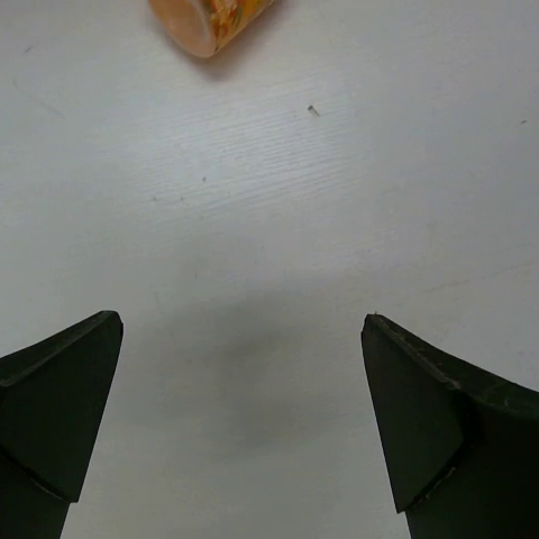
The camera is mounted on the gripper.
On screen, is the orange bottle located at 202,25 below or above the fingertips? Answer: Above
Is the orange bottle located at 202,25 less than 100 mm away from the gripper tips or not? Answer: No
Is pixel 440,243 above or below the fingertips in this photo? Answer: Above
